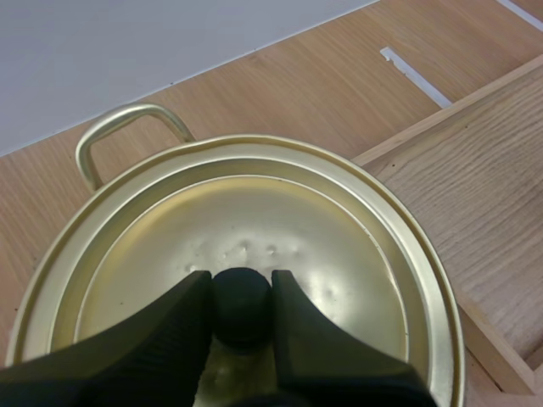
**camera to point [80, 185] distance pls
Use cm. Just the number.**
23.0

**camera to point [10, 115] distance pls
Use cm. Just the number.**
22.2

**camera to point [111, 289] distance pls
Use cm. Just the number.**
13.6

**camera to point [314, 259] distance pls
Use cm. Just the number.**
14.0

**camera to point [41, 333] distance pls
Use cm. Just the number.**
12.4

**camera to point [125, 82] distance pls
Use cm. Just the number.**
25.4

